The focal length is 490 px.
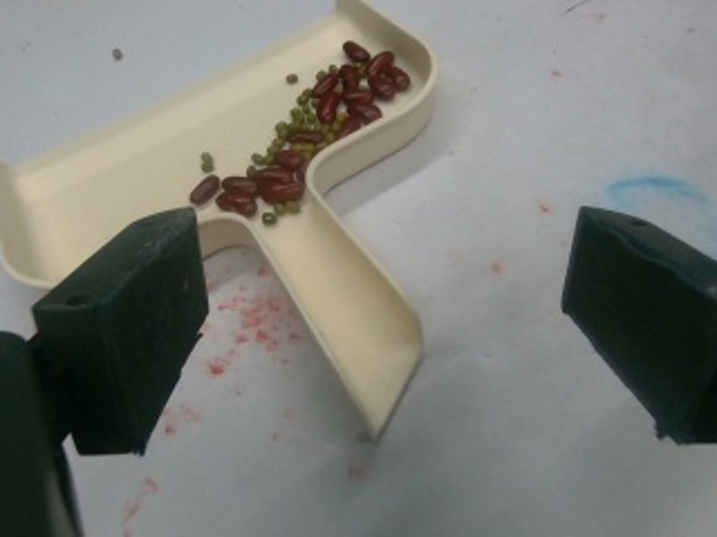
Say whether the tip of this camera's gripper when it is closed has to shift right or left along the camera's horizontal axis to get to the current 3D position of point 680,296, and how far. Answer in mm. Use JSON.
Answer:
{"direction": "right", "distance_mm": 44}

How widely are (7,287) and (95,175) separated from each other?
5.7 centimetres

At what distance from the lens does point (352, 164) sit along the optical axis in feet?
0.587

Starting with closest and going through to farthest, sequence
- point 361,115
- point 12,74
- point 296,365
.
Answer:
point 296,365 < point 361,115 < point 12,74

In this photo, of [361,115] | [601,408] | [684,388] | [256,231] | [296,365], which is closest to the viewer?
[684,388]

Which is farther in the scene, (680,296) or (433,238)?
(433,238)

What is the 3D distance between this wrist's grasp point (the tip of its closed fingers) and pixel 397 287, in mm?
49

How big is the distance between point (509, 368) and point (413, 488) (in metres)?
0.042

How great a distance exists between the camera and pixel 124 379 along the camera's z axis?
71 mm

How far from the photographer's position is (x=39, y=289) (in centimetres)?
18.0

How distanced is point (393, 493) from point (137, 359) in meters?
0.079

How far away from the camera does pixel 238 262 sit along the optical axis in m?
0.172

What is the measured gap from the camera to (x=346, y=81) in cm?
20.8

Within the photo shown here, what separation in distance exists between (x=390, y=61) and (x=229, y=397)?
0.504 ft

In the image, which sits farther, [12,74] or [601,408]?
[12,74]

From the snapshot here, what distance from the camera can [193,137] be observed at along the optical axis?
213 millimetres

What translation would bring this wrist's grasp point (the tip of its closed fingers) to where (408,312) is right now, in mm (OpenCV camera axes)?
(10, 18, 44)

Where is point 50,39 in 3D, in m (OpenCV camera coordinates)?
(-0.177, -0.132, 0.278)

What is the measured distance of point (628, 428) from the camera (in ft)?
0.408

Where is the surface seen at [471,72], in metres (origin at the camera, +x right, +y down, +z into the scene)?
(0.048, -0.084, 0.207)

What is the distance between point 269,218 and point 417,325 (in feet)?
0.223

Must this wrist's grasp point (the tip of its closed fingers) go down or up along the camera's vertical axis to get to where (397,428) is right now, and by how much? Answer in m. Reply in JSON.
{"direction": "down", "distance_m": 0.048}

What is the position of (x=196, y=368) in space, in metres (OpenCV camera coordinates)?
(-0.051, 0.031, 0.153)

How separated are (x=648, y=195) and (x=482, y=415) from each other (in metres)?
0.095

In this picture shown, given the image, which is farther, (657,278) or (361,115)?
(361,115)

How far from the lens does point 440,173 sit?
0.180 m

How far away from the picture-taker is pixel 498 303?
0.487 feet
